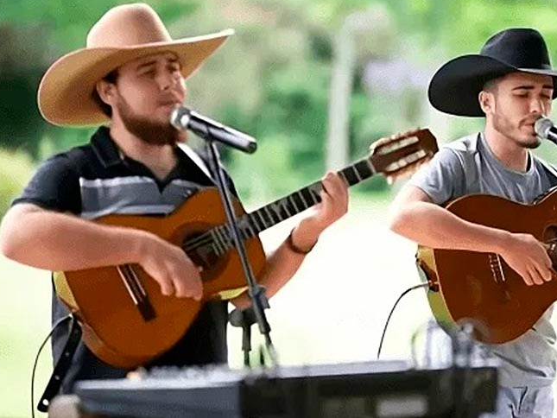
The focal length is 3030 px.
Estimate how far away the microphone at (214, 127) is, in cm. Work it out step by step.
Edges: (172, 113), (256, 150)
True span parallel to the image plane ≈ 17.5 cm
Apparent span = √((256 - 172)² + (150 - 113)²) = 92 px
Distance = focal length · true span / apparent span = 3030 · 17.5 / 92 = 576.4 cm
